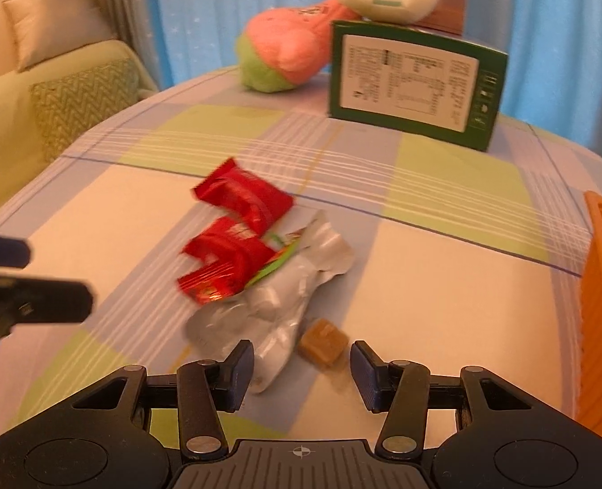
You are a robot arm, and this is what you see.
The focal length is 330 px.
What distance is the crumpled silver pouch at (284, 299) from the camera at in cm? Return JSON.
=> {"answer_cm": 16.9}
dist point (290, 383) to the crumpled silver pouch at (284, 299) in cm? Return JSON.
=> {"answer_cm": 4.3}
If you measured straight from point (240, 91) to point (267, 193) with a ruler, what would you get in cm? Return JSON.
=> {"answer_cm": 33.0}
